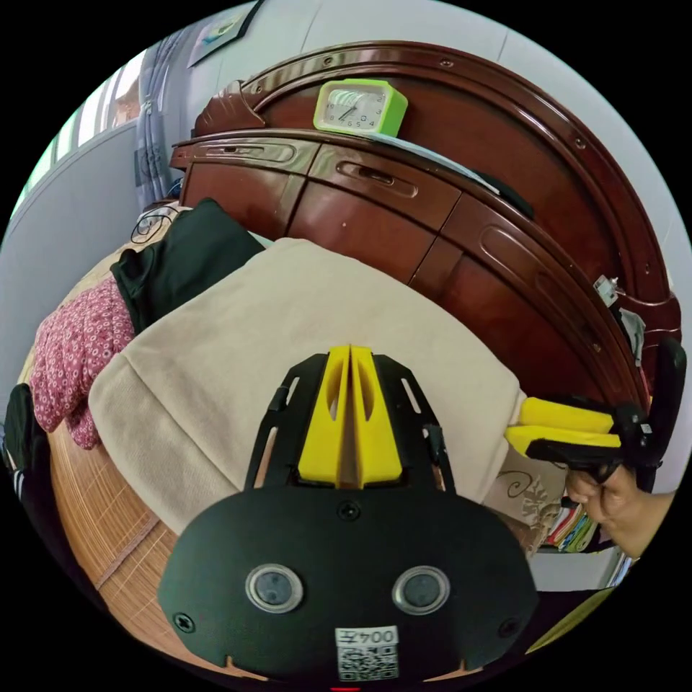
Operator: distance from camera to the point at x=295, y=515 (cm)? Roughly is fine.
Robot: The point at x=295, y=515 sits about 4 centimeters away.
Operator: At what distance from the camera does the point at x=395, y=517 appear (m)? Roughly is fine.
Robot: That's 0.04 meters.
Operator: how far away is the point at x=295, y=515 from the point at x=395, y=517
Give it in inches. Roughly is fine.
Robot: Straight line: 1 inch.
